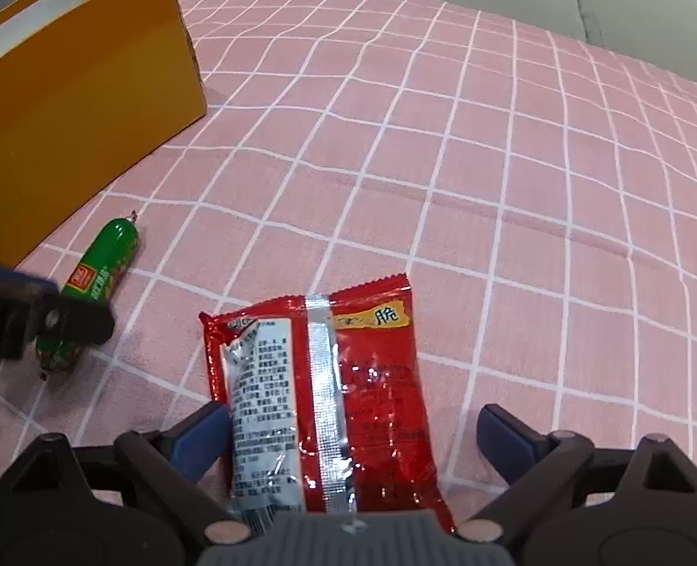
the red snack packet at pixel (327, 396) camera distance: 127 millimetres
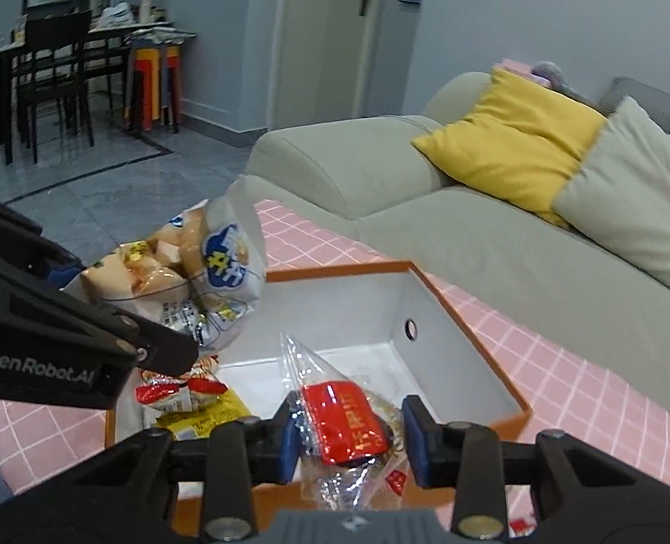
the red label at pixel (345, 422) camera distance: 115 millimetres
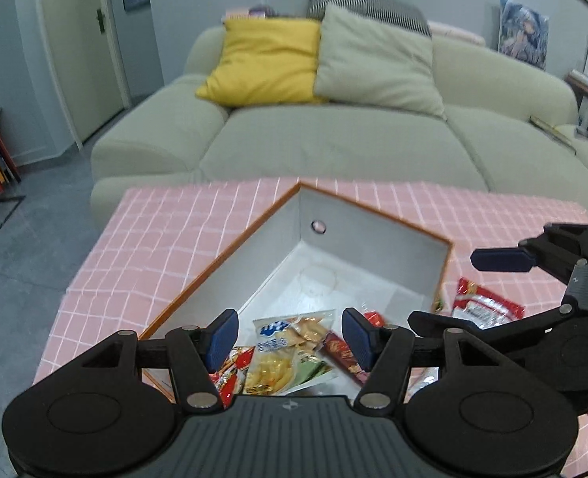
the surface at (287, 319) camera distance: 287 millimetres
